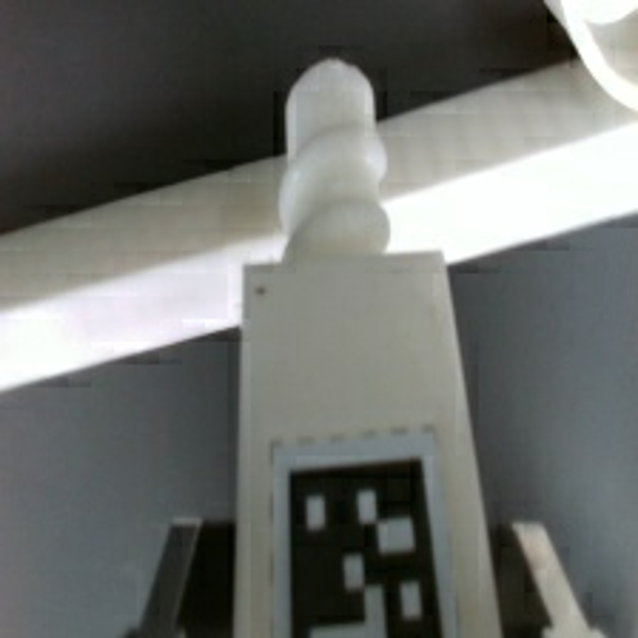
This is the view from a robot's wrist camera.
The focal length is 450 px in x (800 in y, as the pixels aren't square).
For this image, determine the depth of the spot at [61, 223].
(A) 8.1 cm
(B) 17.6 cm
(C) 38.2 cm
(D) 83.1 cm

B

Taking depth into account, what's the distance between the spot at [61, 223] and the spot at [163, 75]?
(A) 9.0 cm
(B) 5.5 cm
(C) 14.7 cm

B

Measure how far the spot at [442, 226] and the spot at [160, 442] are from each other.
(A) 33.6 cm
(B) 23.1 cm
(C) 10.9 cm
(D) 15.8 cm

D

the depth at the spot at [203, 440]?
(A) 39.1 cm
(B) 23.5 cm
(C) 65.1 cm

B

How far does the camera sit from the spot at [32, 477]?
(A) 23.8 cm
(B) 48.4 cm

A

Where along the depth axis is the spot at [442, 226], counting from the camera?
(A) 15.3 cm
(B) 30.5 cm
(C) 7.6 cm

A

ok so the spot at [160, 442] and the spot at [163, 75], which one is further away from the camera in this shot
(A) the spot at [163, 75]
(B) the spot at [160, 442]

B

